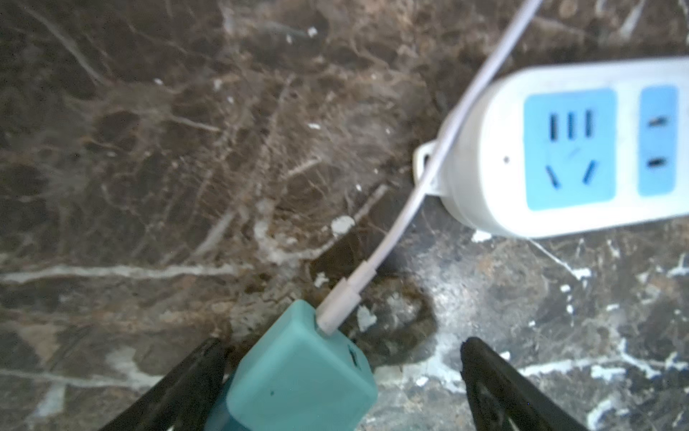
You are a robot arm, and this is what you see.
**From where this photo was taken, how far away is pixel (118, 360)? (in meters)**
0.093 m

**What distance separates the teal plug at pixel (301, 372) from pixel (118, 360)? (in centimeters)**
7.7 cm

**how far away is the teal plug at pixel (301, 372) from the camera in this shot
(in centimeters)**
7.6 cm

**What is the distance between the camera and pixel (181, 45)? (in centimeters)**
8.6 cm

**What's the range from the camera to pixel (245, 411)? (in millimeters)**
75 mm

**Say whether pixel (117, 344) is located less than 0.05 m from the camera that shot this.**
no

